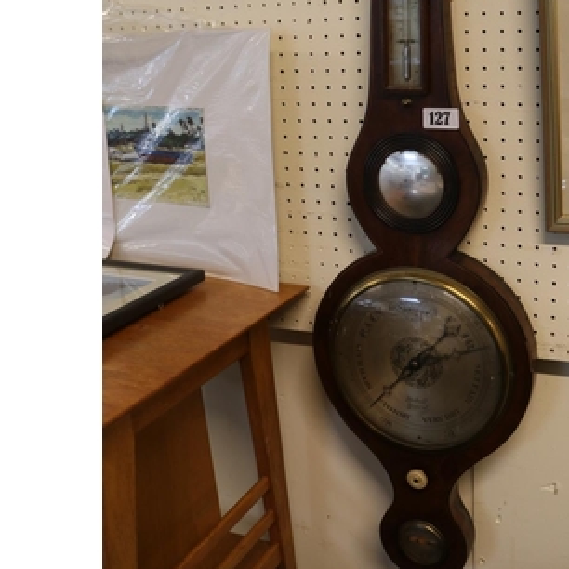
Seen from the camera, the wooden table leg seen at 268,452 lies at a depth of 1.415 m.
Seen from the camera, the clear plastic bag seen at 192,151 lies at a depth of 1.436 m.
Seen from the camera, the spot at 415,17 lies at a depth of 1.286 m.
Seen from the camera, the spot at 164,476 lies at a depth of 1.416 m.
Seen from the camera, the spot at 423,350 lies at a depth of 1.318 m.
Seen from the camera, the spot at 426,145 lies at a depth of 1.295 m.
